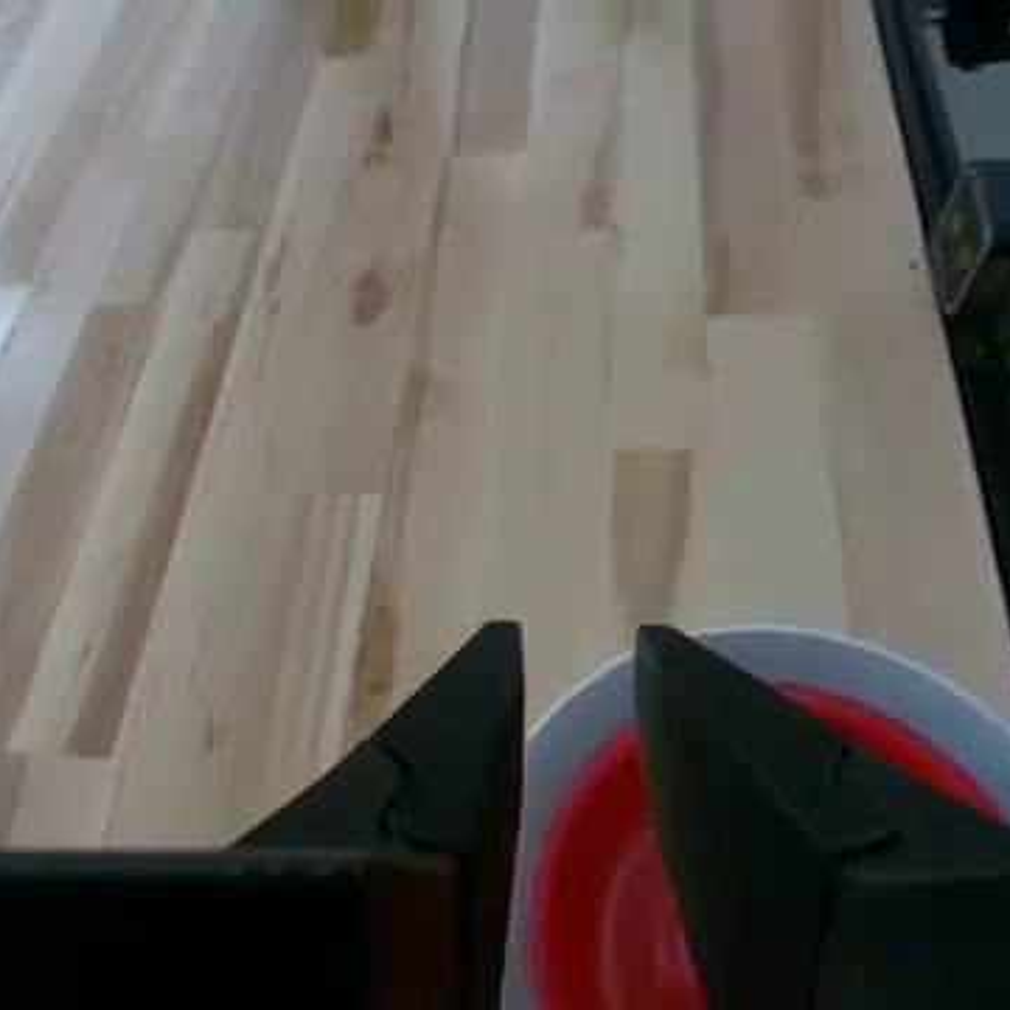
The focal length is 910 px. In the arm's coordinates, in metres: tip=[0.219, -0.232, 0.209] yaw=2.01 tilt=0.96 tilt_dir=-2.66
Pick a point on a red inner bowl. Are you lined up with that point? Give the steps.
Red inner bowl: pixel (610, 958)
Going straight down, the gripper lands at: (561, 921)
Error right in the image ~ 0.011 m
Error up in the image ~ -0.009 m
Image right, in the arm's axes = (cos(yaw), sin(yaw)) = (cos(2.01), sin(2.01)) = (-0.425, 0.905)
Image up, in the arm's axes = (-sin(yaw), cos(yaw)) = (-0.905, -0.425)
Move = error right * image right + error up * image up = 0.011 * (-0.425, 0.905) + (-0.009) * (-0.905, -0.425) = (0.003, 0.014) m
Target = tip + move = (0.219, -0.232) + (0.003, 0.014) = (0.222, -0.218) m
Distance to move = sqrt(0.003**2 + 0.014**2) = 0.014 m
Lined up (within 0.02 m)? 0.014 < 0.02, so yes
